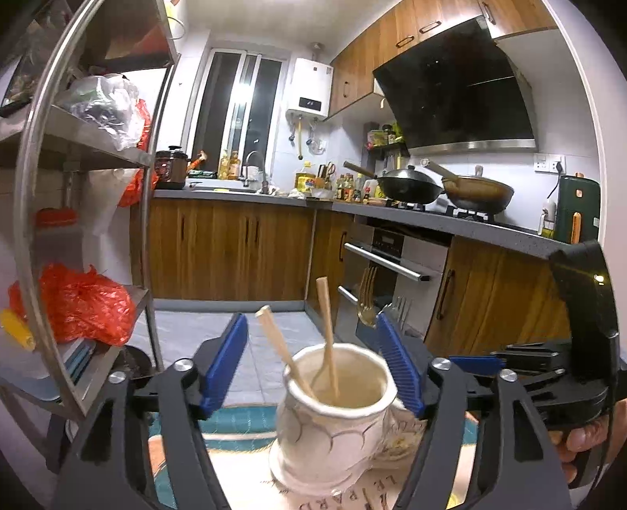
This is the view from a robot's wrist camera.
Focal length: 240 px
What is the distance between the spot at pixel (294, 314) and the spot at pixel (262, 116), measured point to point? Measure in metres. A rough figure will do. Return JSON. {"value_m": 1.73}
what depth is the spot at pixel (309, 441) at
Measure in metres. A rough figure will do. Return JSON. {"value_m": 0.13}
What's the distance to the spot at pixel (262, 116) from the camera position? Measure in metres. A rough figure will do. Return JSON. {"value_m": 1.93}
Is the spot at pixel (325, 239) nearer the camera than the spot at pixel (348, 213), or is it the reverse? Return JSON. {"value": "spot at pixel (348, 213)"}
Tell me the distance from the camera to the spot at pixel (435, 230). Measure in metres. A rough figure will do. Return JSON. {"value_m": 0.69}
In this image, which is closer: the spot at pixel (228, 448) or the spot at pixel (294, 314)? Return JSON. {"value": "spot at pixel (228, 448)"}
